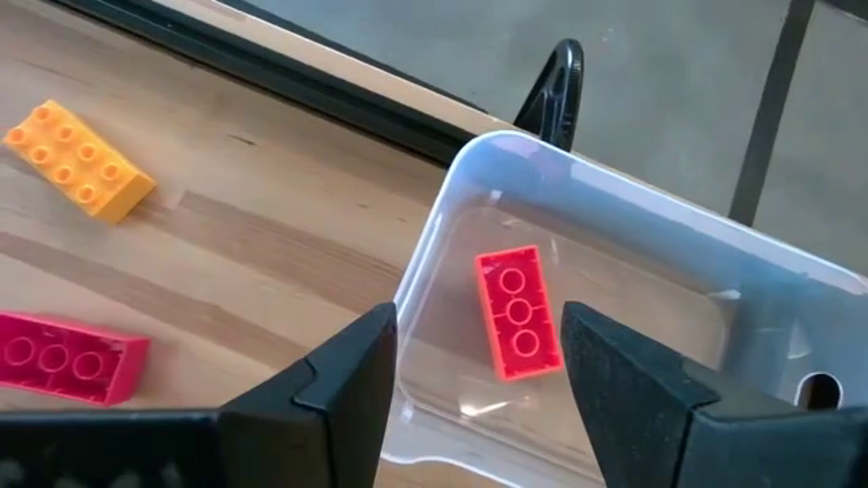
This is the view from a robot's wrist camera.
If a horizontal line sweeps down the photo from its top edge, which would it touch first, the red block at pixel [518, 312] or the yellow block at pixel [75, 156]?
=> the yellow block
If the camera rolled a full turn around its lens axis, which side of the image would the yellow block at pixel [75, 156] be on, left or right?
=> left
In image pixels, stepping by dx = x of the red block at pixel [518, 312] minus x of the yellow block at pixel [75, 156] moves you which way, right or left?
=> right
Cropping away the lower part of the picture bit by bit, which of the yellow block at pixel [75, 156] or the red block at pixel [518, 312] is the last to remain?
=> the yellow block
